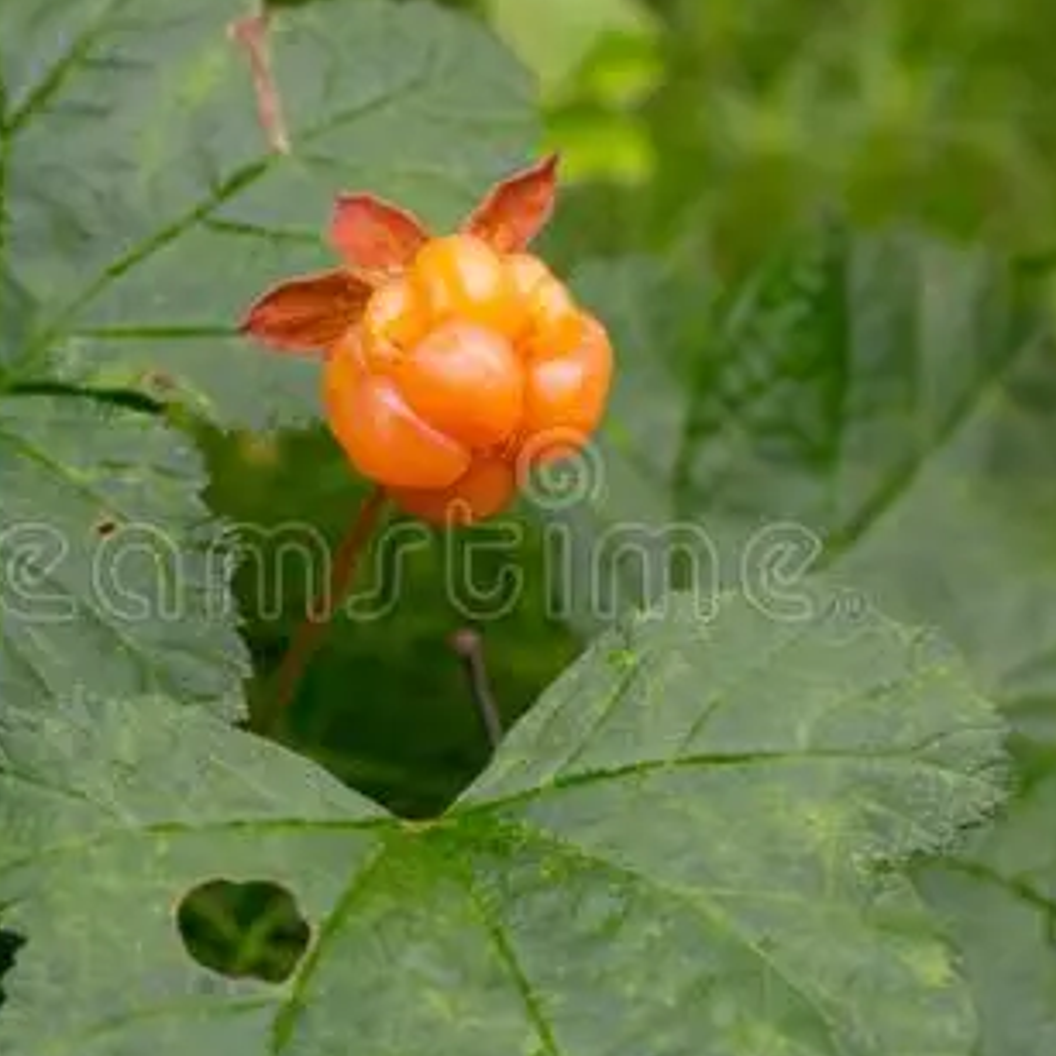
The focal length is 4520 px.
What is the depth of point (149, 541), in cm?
25.8
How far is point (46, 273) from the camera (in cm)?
27.1
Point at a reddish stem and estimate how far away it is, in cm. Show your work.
Location: (321, 613)
Edges: (263, 730), (383, 490)
Apparent size = √((383 - 263)² + (730 - 490)²) = 268 px
Physical size ≈ 1.6 cm
Depth = focal length · physical size / apparent size = 4520 · 1.6 / 268 = 27.0 cm
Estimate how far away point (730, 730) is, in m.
0.25
